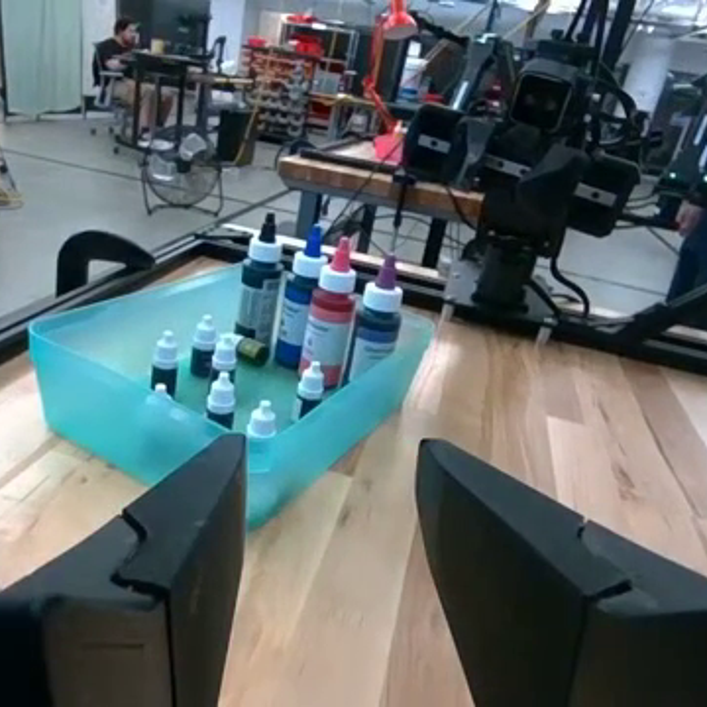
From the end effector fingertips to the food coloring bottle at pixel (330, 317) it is forty-one centimetres.
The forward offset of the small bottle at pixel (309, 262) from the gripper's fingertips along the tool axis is forty-three centimetres.
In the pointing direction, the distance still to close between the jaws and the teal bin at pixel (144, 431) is twenty-three centimetres.
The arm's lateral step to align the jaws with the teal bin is nine centimetres left.
